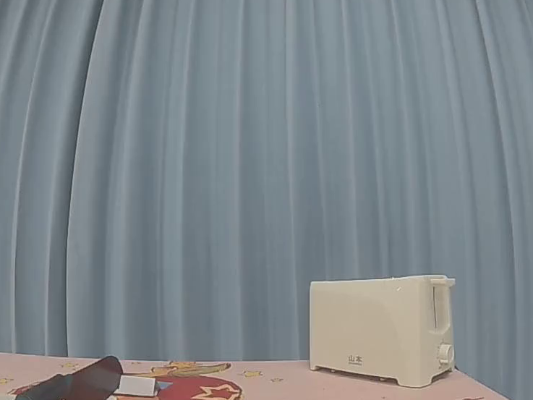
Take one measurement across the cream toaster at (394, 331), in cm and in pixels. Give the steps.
Actual span ~ 23.5 cm
Endpoints: (309, 331), (452, 331)
Apparent span = 452 - 309 = 143 px
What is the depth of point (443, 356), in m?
0.532
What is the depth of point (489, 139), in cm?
126.7
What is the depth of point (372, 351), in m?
0.555
